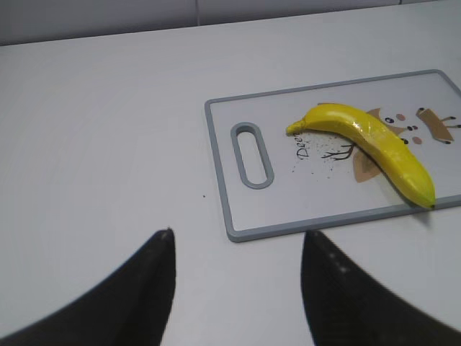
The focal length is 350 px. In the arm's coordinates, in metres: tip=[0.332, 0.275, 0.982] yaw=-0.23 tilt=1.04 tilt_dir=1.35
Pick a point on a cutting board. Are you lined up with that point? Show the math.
Cutting board: pixel (310, 180)
Going straight down, the gripper lands: below the picture
Gap right in the picture ≈ 0.083 m
Gap up in the picture ≈ 0.195 m
Picture right, in the arm's axes = (cos(yaw), sin(yaw)) = (cos(-0.23), sin(-0.23)) = (0.974, -0.228)
Picture up, in the arm's axes = (-sin(yaw), cos(yaw)) = (0.228, 0.974)
Move = gap right × picture right + gap up × picture up = 0.083 × (0.974, -0.228) + 0.195 × (0.228, 0.974) = (0.125, 0.171) m
New position = tip + move = (0.332, 0.275) + (0.125, 0.171) = (0.457, 0.446) m
Length of the move = √(0.125² + 0.171²) = 0.212 m
Lined up (within 0.02 m)? 0.212 ≥ 0.02, so no
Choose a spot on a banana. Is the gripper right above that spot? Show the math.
Banana: pixel (344, 120)
Going straight down, the gripper lands: below the picture
Gap right in the picture ≈ 0.130 m
Gap up in the picture ≈ 0.266 m
Picture right, in the arm's axes = (cos(yaw), sin(yaw)) = (cos(-0.23), sin(-0.23)) = (0.974, -0.228)
Picture up, in the arm's axes = (-sin(yaw), cos(yaw)) = (0.228, 0.974)
Move = gap right × picture right + gap up × picture up = 0.130 × (0.974, -0.228) + 0.266 × (0.228, 0.974) = (0.187, 0.229) m
New position = tip + move = (0.332, 0.275) + (0.187, 0.229) = (0.519, 0.504) m
Length of the move = √(0.187² + 0.229²) = 0.296 m
Lined up (within 0.02 m)? 0.296 ≥ 0.02, so no
